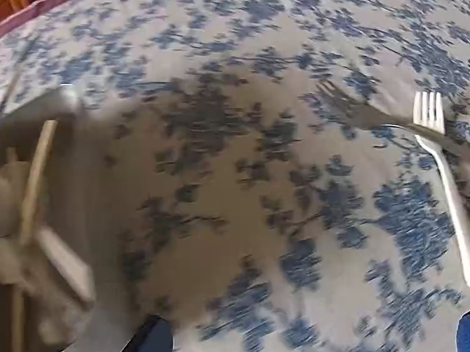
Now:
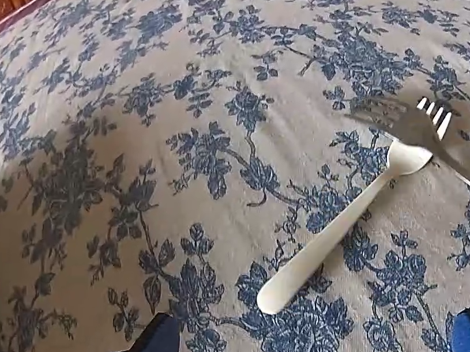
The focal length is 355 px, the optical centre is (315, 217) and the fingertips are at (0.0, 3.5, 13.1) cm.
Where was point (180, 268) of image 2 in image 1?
[326, 184]
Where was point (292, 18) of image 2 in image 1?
[381, 23]
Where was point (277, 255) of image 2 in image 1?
[400, 181]
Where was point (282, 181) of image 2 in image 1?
[397, 135]
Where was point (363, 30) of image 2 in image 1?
[436, 41]
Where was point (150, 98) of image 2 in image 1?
[274, 65]
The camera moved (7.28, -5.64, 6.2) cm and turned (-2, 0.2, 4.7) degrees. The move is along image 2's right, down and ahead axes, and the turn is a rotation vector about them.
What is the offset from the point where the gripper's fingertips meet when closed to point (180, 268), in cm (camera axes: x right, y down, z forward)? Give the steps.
Same point in image 1: (326, 184)
Lens distortion: small
With the camera's turn undone = (326, 184) rotated by (2, -0.2, -4.7) degrees = (322, 171)
Shift in x = 322 - 180 = 142 px
Pixels from centre = 322 - 315 = 7 px
Depth = (focal length * move right - pixels from centre * move ahead) / shift = (355 * 7.28 - 7 * 6.2) / 142 = (2584.4 - 43.4) / 142 = 2541 / 142 = 17.9 cm
Right of the camera ~ -7.2 cm
Down from the camera ~ 2.8 cm
From the fingertips = (right, down, depth) - fingertips = (-7.2, 2.8, 17.9) - (0.0, 3.5, 13.1) = (-7.2, -0.7, 4.8) cm
Would the fingertips close on that exact spot? no
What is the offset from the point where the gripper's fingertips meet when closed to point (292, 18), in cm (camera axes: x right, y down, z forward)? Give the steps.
Same point in image 1: (381, 23)
Lens distortion: too large to triangulate
Estimated depth ~ 27.7 cm
Right of the camera ~ -2.0 cm
Down from the camera ~ -17.5 cm
From the fingertips = (right, down, depth) - fingertips = (-2.0, -17.5, 27.7) - (0.0, 3.5, 13.1) = (-2.0, -21.0, 14.6) cm
Would the fingertips close on that exact spot? no
